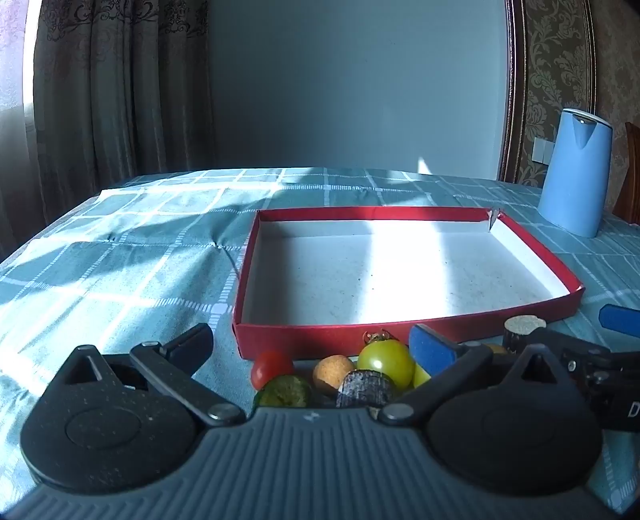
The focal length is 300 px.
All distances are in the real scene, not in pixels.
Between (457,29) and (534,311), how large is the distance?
1103 mm

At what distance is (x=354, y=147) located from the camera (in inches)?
43.74

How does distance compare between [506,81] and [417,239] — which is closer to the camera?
[417,239]

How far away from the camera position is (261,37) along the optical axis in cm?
98.4

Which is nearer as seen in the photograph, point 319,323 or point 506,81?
point 319,323

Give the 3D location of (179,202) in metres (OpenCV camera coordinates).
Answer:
(-0.217, -0.085, 0.454)

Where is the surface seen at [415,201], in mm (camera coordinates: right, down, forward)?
(171, -87, 467)

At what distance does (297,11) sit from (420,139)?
725 mm

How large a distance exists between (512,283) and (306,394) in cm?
25.2

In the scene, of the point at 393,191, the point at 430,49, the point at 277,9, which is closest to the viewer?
the point at 393,191

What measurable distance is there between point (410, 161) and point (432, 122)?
180 mm

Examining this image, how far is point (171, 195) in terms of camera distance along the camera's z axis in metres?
0.489

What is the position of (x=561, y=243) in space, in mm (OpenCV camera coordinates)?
(395, -16, 348)

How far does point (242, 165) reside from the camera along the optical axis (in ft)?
4.182

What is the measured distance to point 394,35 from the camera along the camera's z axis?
85.9 centimetres

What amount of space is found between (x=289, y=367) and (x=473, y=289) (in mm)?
194

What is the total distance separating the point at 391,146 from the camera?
106.8 cm

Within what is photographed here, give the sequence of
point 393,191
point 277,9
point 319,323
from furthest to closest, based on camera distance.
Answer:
point 277,9 > point 393,191 > point 319,323

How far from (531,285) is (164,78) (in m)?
1.285

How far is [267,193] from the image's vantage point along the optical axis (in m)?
0.484

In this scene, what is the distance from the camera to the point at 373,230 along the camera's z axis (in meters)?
0.348

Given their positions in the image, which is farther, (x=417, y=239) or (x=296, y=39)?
(x=296, y=39)

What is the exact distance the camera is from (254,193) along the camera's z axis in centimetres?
48.0
